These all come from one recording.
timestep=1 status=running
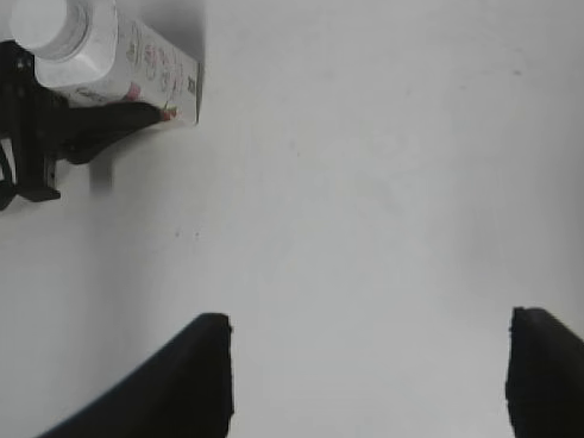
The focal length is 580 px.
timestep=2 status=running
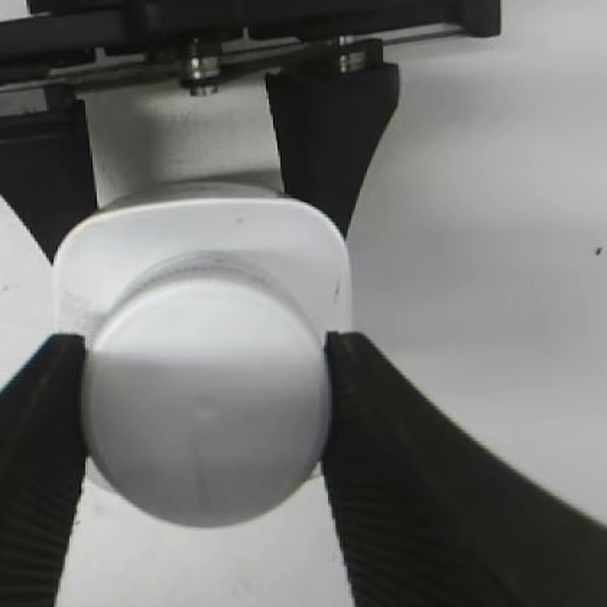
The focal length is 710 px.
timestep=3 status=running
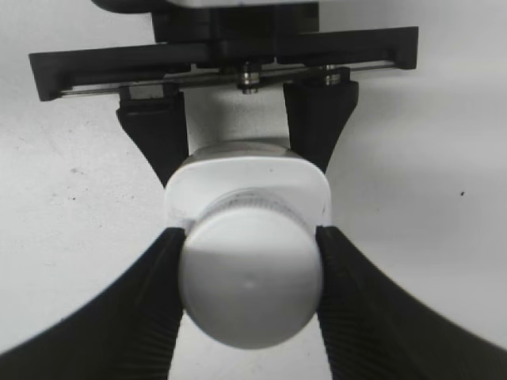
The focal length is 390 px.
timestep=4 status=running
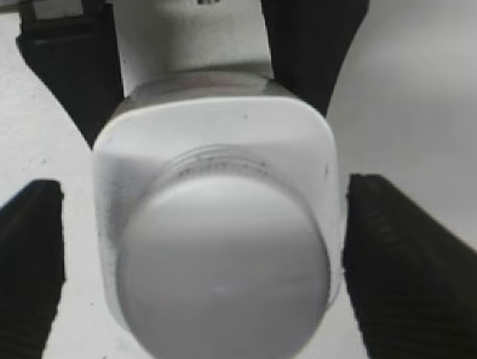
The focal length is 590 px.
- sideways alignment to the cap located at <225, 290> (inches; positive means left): -0.1
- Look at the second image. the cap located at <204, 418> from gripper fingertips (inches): 0.9
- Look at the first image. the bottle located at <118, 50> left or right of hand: left
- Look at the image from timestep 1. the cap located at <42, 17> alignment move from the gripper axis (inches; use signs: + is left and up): [7.0, 1.8]
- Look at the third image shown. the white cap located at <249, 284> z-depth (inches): 3.8
